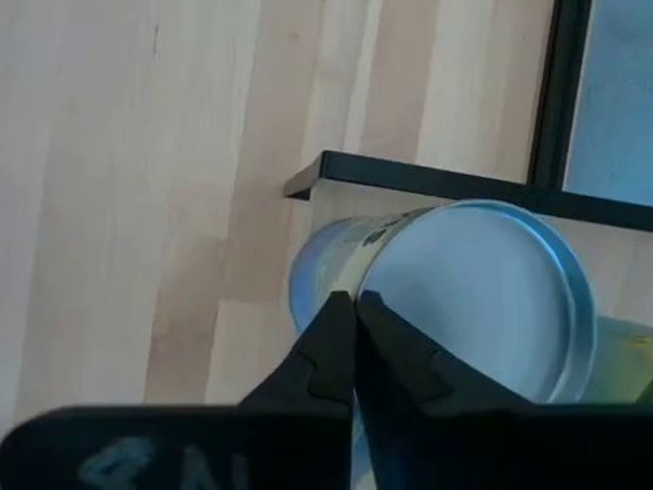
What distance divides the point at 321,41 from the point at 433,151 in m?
0.125

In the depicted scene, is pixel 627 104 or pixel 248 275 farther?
pixel 627 104

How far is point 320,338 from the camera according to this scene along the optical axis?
0.079m

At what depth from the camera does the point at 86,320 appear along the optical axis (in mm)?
327

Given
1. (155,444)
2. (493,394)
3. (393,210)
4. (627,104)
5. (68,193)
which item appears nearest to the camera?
(155,444)

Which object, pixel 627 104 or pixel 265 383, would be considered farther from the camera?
pixel 627 104

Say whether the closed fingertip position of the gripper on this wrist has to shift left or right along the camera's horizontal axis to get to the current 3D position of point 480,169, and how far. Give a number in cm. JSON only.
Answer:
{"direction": "right", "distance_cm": 12.3}

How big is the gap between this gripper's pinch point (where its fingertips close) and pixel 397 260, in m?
0.023

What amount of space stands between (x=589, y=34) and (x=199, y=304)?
1.255ft

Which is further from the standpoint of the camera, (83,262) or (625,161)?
(625,161)

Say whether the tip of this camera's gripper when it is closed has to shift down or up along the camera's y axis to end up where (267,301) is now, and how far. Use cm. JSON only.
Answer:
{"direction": "down", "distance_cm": 2.6}

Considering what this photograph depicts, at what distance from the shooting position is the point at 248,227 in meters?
0.345

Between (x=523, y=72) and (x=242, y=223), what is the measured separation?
26.4 centimetres

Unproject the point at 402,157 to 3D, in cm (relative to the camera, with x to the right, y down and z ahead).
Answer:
(6.1, -7.1, 36.3)

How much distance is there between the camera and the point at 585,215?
193 millimetres

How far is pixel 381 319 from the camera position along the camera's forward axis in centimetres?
8.9

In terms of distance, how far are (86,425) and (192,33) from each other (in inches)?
13.99

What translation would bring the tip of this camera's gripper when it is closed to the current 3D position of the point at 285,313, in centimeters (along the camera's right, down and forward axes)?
(-3.8, 3.6, 24.4)

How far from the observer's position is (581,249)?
225 mm

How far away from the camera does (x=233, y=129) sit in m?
0.340

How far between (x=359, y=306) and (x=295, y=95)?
0.283 meters

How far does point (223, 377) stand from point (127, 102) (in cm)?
22.4

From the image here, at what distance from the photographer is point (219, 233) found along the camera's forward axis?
0.342 metres

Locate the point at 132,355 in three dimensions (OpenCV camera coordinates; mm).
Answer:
(-150, 86, 334)

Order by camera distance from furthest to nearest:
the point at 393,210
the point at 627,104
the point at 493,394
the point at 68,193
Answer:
1. the point at 627,104
2. the point at 68,193
3. the point at 393,210
4. the point at 493,394

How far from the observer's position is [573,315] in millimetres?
137

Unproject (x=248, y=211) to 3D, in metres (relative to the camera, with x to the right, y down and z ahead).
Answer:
(-0.062, -0.026, 0.344)
